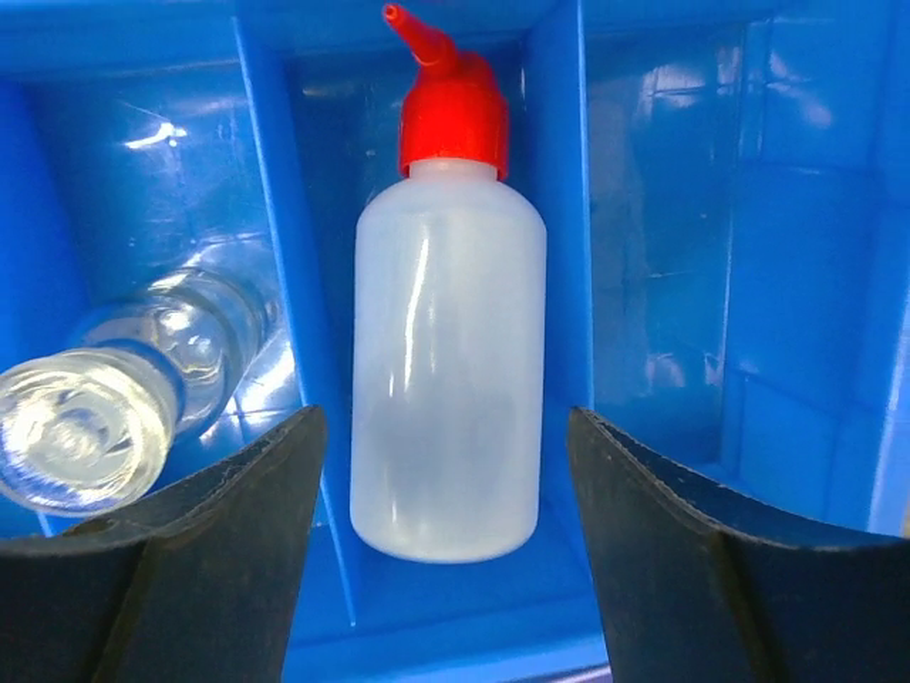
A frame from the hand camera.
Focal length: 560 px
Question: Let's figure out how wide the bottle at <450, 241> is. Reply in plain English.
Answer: Roughly 2.2 inches.

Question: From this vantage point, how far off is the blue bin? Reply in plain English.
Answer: Approximately 8.2 inches.

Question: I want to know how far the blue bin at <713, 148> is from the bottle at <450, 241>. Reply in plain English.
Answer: 4.8 inches

